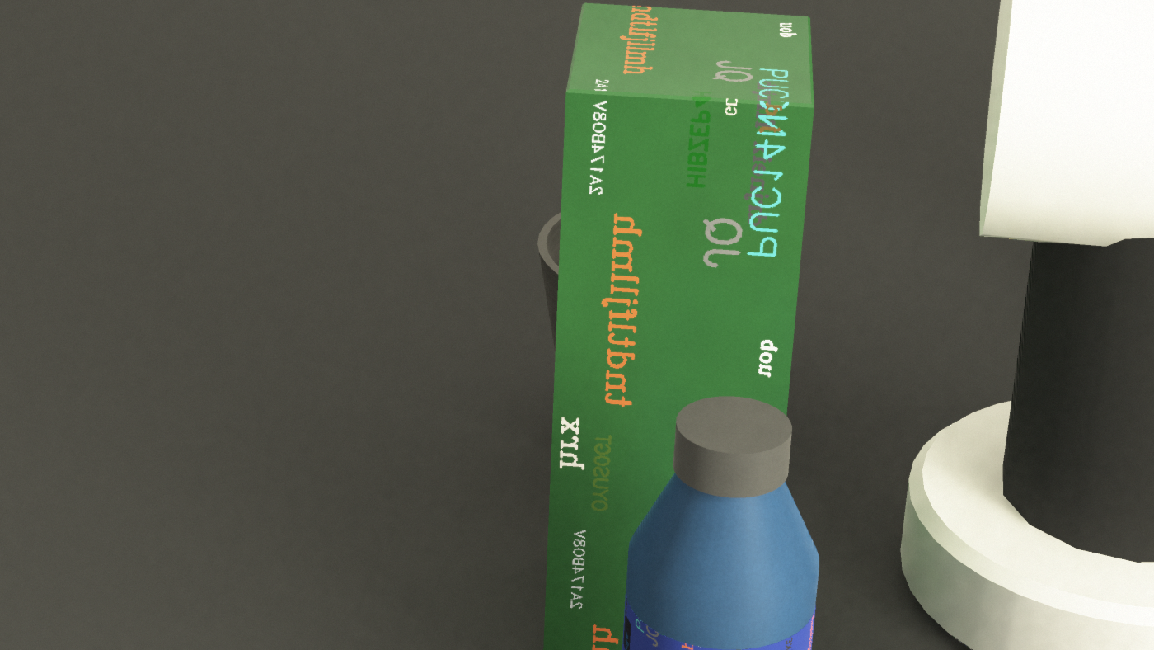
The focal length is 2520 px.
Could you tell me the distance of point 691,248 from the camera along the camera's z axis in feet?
2.30

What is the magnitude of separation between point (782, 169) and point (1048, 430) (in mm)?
146

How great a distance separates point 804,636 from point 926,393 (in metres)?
0.29

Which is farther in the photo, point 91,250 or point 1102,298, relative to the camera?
point 91,250

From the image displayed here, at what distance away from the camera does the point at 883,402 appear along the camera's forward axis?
933mm

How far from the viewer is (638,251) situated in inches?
27.67

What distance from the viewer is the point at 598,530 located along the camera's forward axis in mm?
745

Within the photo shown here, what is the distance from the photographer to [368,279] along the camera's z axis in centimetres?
100.7

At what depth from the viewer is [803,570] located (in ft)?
2.15

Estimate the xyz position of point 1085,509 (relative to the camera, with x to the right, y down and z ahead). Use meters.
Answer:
(0.156, 0.057, 0.775)

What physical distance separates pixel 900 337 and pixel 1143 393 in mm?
233

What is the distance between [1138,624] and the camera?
2.471 feet

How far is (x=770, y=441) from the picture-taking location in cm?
64.3

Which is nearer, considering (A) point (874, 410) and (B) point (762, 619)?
(B) point (762, 619)

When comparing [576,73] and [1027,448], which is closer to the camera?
[576,73]

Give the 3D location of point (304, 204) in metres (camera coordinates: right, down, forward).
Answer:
(-0.115, -0.051, 1.068)

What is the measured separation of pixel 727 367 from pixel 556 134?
1.452 feet
